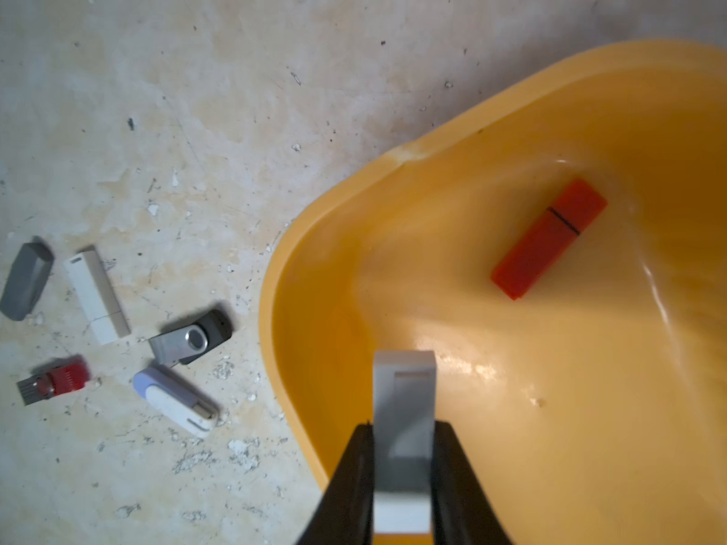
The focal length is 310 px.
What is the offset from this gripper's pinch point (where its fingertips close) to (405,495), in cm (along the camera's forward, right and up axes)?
(-1.2, 0.2, -0.8)

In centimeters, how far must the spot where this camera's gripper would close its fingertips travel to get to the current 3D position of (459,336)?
7.4

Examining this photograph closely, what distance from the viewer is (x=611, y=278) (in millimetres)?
129

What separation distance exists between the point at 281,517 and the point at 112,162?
23.9cm

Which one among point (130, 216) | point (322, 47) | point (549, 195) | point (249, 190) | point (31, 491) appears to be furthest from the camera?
point (31, 491)

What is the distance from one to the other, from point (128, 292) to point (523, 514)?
0.271 meters

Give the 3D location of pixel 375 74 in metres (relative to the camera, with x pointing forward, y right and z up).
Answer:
(0.146, 0.007, 0.090)

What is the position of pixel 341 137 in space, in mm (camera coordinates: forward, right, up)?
(157, -10, 65)

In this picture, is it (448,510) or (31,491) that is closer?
(448,510)

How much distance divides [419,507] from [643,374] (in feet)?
0.414

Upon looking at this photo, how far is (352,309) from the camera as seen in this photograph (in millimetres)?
162

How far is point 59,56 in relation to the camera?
19.7 centimetres

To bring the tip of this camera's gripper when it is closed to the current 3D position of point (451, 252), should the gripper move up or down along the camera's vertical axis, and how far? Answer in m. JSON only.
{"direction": "up", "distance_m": 0.058}

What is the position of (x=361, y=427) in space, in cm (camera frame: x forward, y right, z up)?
(8.9, 0.0, -4.1)

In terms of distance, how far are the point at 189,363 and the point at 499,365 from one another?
194 millimetres

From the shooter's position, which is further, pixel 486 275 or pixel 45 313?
pixel 45 313

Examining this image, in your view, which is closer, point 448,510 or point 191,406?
point 448,510

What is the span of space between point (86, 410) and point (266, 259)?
19.3cm

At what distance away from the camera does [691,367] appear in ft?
0.412

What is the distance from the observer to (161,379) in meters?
0.214

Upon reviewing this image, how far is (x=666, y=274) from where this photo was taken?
0.119m

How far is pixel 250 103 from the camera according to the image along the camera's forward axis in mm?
168

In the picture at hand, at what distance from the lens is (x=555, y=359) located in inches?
5.61

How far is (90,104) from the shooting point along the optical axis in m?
0.197

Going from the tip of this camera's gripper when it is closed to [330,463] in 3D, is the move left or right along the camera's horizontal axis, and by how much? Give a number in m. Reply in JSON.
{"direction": "left", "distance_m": 0.021}

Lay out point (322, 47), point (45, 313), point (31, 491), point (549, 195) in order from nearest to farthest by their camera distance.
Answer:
point (549, 195), point (322, 47), point (45, 313), point (31, 491)
